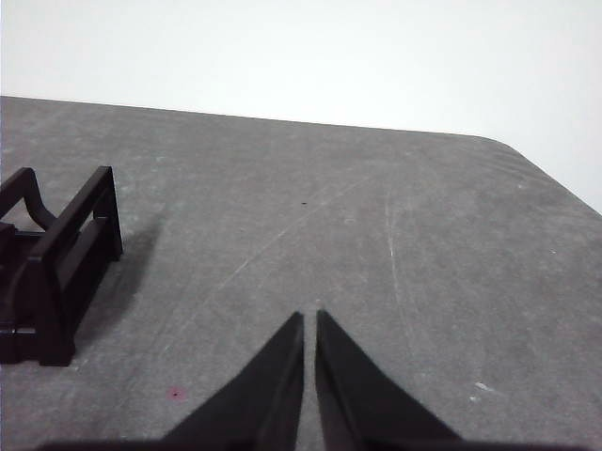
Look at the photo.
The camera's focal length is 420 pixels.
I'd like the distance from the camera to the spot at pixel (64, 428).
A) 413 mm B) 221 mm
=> B
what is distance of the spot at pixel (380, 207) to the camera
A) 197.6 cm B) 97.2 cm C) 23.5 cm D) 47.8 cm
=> D
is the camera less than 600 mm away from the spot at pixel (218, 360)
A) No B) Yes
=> B
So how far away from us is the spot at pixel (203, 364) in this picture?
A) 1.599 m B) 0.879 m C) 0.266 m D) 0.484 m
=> C
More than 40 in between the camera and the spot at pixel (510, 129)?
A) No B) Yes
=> A
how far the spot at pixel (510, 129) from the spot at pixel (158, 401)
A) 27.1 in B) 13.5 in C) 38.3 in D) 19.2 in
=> A
